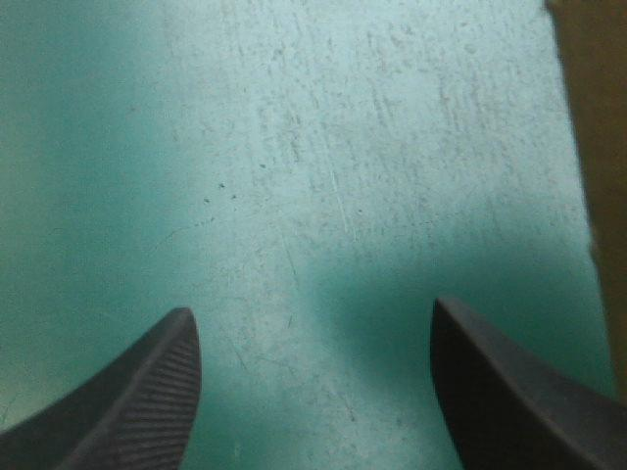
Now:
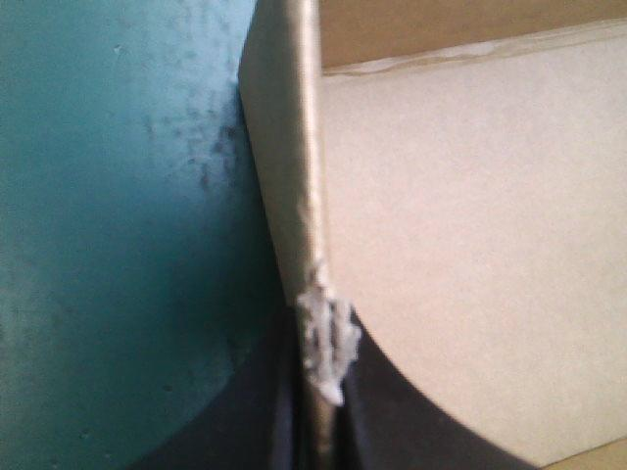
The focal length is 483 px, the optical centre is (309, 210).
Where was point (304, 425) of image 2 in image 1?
on the gripper
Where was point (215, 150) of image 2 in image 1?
[273, 59]
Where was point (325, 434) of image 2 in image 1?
moved
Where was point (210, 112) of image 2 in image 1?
[268, 43]
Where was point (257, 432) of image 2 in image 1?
on the gripper
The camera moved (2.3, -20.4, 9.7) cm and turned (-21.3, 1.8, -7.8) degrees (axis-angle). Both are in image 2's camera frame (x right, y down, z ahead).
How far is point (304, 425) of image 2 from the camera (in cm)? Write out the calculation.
Same point in image 1: it moves with the camera, so can't triangulate
Depth by eye ≈ 8.7 cm
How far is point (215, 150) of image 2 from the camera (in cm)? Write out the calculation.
Same point in image 1: (273, 59)
Lens distortion: small
With the camera's turn undone = (273, 59) rotated by (21.3, -1.8, 7.8) degrees = (288, -183)
Disparity in y = -183 - 150 = -333 px
Pixels from centre = -183 - 210 = -393 px
Depth = (focal length × move down - pixels from centre × move ahead) / disparity = (483 × (-20.4) - (-393) × 9.7) / (-333) = (-9853.2 - (-3812.1)) / (-333) = -6041.1 / (-333) = 18.1 cm
